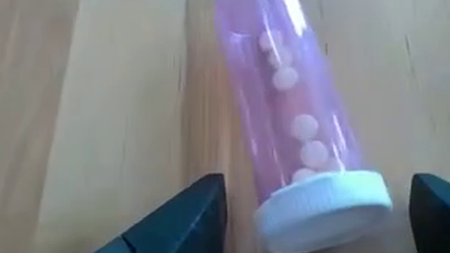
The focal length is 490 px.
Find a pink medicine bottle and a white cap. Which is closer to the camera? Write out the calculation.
Pink medicine bottle: pixel (286, 77), depth ≈ 11.7 cm
White cap: pixel (323, 208), depth ≈ 9.4 cm
Comparison: 9.4 < 11.7
Closer: white cap
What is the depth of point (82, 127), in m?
0.123
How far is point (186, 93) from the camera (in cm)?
12.8
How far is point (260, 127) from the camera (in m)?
0.115
